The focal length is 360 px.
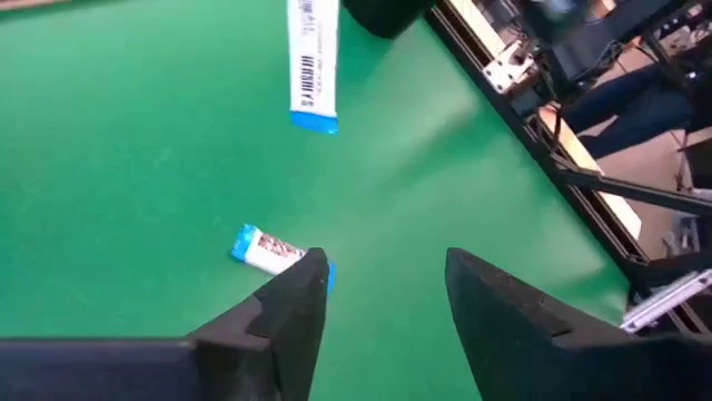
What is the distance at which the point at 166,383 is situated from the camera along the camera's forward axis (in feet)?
0.118

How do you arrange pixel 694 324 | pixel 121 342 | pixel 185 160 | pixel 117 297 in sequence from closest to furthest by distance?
pixel 121 342 < pixel 117 297 < pixel 185 160 < pixel 694 324

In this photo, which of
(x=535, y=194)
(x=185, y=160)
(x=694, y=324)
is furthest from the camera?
(x=694, y=324)

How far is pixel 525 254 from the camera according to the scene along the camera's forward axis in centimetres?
50.0

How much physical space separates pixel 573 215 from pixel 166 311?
607 millimetres

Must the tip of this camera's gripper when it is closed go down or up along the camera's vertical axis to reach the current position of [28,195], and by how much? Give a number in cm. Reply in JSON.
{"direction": "up", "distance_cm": 2.5}

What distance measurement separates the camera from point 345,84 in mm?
446

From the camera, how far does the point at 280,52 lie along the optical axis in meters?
0.412

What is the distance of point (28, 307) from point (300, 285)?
25.4 centimetres

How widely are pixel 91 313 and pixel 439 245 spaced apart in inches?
13.12

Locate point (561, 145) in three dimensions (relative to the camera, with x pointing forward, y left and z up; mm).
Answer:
(636, -360, 104)

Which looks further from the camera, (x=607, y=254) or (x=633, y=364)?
(x=607, y=254)

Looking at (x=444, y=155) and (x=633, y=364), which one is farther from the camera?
(x=444, y=155)

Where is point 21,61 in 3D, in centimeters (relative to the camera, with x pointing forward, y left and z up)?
(27.7, 26.1, 11.0)

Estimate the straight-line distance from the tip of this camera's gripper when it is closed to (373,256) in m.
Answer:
0.267

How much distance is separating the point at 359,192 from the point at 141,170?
8.12 inches

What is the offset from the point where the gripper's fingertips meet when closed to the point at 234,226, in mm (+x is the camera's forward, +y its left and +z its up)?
(203, 118, -1)

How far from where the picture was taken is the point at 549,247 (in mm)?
532

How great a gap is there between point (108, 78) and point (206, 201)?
0.439ft

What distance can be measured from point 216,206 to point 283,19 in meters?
0.258

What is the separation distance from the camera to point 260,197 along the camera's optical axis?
13.20 inches

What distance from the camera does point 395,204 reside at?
415 millimetres

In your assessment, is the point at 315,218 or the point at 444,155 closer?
the point at 315,218

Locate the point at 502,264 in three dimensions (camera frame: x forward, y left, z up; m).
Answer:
(0.468, -0.187, -0.079)

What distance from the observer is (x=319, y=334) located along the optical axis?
0.093 m

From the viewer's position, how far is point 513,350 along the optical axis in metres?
0.070

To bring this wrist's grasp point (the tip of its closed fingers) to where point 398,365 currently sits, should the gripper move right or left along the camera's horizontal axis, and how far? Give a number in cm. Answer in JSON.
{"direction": "right", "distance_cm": 2.8}
